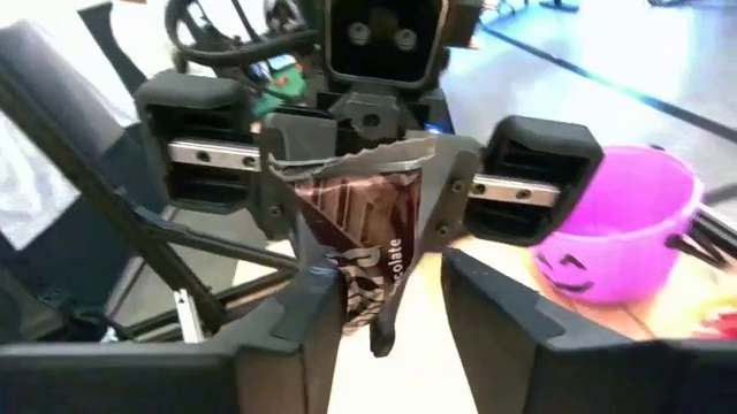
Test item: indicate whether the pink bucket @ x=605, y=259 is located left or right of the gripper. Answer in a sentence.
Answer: For alignment with the pink bucket, the direction of travel is right.
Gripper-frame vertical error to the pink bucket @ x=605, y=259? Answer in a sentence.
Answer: The up/down move of the end effector in its own frame that lines it up with the pink bucket @ x=605, y=259 is 0.130 m down.
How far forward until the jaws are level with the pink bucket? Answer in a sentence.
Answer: The remaining forward travel before the fingers are even with the pink bucket is 0.240 m.
